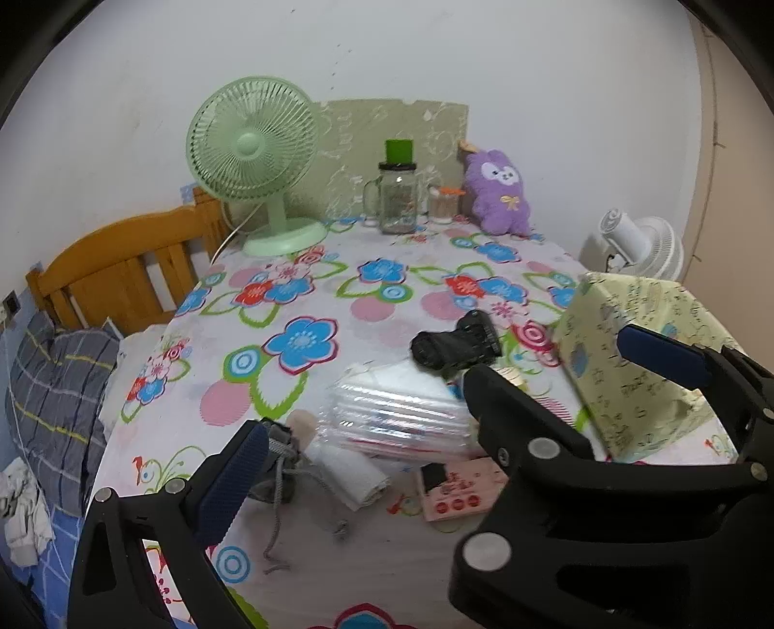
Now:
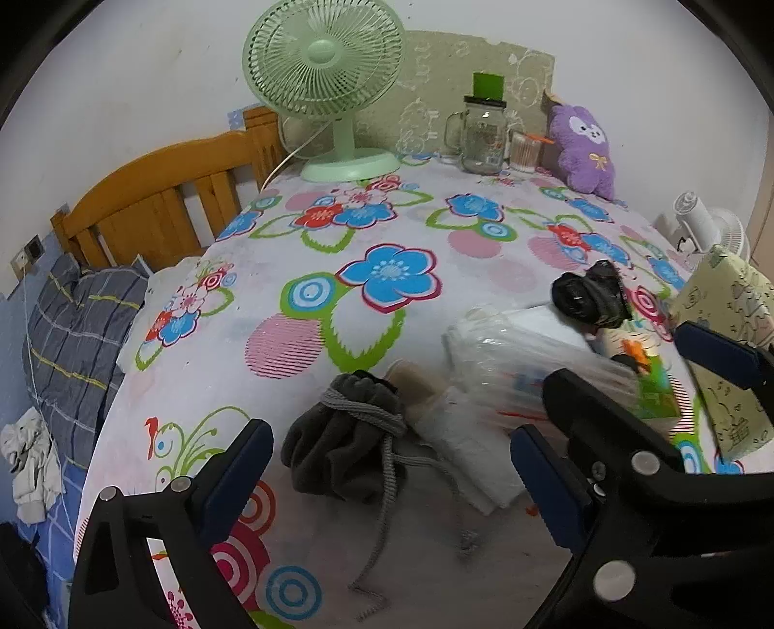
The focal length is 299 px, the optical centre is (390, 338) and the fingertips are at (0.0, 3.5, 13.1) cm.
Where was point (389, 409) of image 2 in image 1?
[281, 440]
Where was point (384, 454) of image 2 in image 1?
[277, 468]
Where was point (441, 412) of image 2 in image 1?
[319, 442]
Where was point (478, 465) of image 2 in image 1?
[342, 476]
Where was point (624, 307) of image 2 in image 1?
[490, 348]
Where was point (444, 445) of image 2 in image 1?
[322, 464]
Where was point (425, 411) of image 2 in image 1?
[309, 442]
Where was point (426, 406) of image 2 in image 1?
[310, 439]
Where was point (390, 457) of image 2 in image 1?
[280, 470]
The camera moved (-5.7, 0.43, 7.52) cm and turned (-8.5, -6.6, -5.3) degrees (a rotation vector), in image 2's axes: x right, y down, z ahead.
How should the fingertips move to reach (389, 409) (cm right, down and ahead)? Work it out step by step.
In image 1: (281, 440)
Lens distortion: too large to triangulate
Estimated depth ~ 12.4 cm
Right of the camera = (x - centre x) * depth / focal length = (389 - 390) * 12.4 / 299 = 0.0 cm
Down from the camera = (y - centre y) * depth / focal length = (409 - 338) * 12.4 / 299 = 2.9 cm
Offset = (right, down, depth) - fingertips = (0.0, 2.9, 12.4) - (0.0, 3.5, 13.1) = (0.0, -0.6, -0.7) cm
Would the fingertips close on that exact spot? yes
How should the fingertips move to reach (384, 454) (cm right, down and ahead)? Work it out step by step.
In image 1: (277, 468)
Lens distortion: too large to triangulate
Estimated depth ~ 11.5 cm
Right of the camera ~ -0.2 cm
Down from the camera ~ 4.7 cm
Offset = (right, down, depth) - fingertips = (-0.2, 4.7, 11.5) - (0.0, 3.5, 13.1) = (-0.2, 1.2, -1.6) cm
Would the fingertips close on that exact spot? yes
